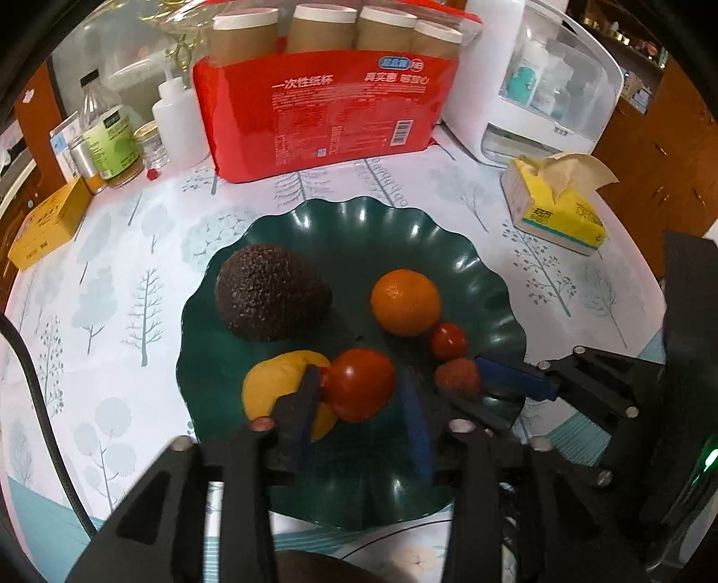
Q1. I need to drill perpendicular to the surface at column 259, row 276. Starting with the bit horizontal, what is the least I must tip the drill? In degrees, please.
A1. ~75 deg

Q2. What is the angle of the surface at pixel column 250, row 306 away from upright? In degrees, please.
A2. ~56 deg

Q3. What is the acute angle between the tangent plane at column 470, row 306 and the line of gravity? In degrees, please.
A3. ~68 deg

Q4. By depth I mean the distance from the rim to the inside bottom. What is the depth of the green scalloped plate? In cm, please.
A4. ~1.9 cm

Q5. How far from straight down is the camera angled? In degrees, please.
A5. ~32 deg

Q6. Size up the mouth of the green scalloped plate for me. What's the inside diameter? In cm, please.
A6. ~22.4 cm

